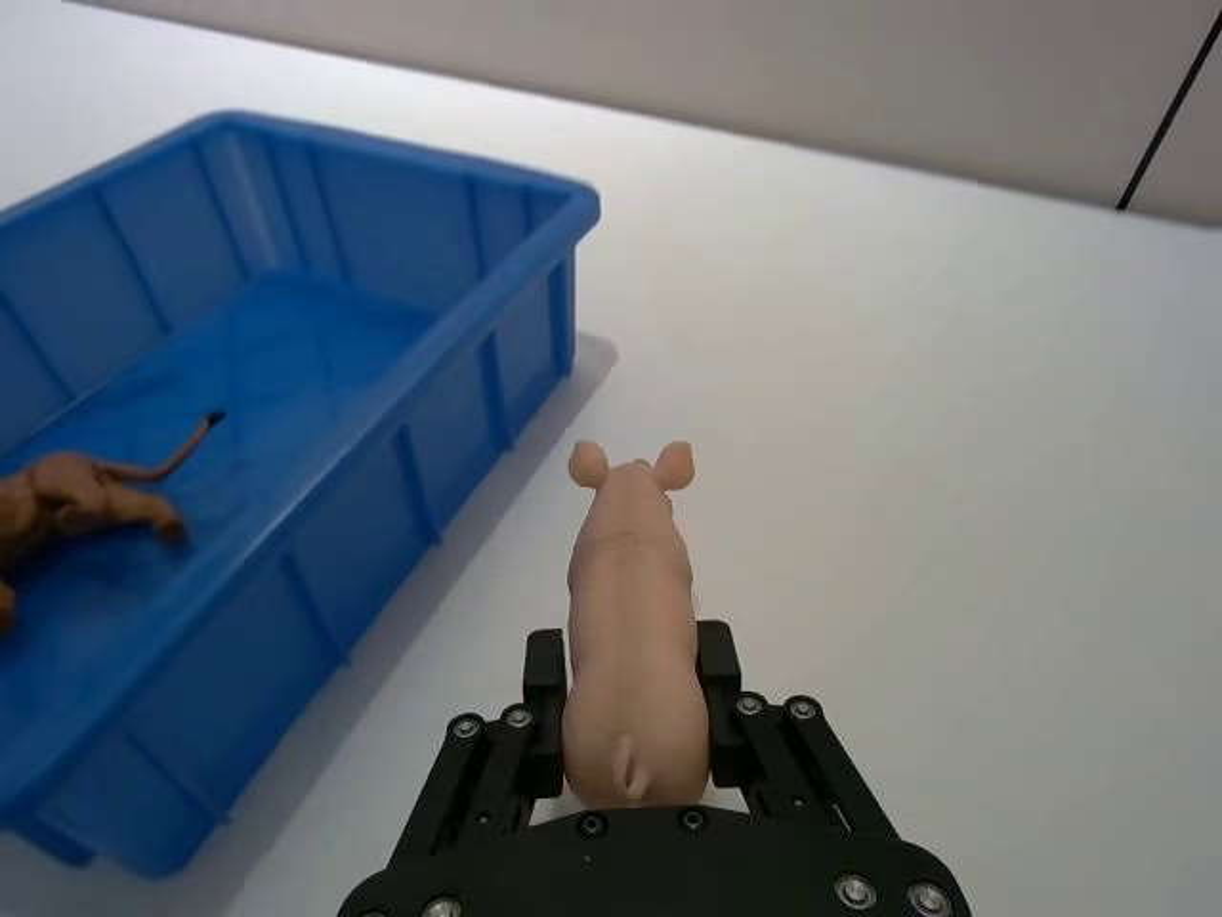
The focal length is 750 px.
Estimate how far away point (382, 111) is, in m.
0.50
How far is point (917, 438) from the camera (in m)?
0.28
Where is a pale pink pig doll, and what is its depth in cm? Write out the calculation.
Pixel: (631, 575)
Edges: (568, 625), (695, 625)
Size in pixels = 695 − 568 = 127 px
Real size ≈ 2.7 cm
Depth = focal length × real size ÷ size in pixels = 750 × 2.7 ÷ 127 = 15.9 cm
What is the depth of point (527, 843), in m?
0.11
